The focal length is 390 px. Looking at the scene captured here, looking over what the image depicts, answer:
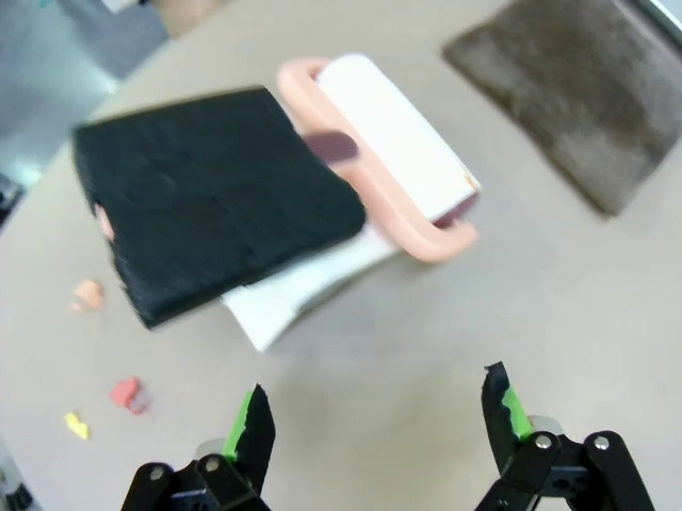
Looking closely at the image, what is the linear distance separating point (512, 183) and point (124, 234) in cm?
21.8

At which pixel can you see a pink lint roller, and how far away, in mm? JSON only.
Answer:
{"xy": [388, 159], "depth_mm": 178}

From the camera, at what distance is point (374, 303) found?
23.0 cm

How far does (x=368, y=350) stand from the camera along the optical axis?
228 mm

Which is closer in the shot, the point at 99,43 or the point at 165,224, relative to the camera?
the point at 165,224

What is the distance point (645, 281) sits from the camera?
0.677 feet

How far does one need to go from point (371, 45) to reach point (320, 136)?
0.14 meters

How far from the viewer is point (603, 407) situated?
202mm

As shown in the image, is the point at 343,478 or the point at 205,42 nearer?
the point at 343,478

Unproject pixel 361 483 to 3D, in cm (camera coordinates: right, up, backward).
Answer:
(1.3, -14.2, -21.8)

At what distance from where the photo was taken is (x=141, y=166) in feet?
0.36

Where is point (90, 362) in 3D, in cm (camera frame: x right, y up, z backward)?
(-19.7, -8.0, -25.2)

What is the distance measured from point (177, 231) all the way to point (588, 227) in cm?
23.7

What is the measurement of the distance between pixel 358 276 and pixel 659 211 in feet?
0.73

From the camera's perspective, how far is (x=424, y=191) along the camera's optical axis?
17.5 cm

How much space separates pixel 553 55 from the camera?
0.728ft

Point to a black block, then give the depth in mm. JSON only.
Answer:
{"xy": [213, 202], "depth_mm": 116}

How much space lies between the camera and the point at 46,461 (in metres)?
0.25

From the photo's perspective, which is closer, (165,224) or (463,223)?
(165,224)
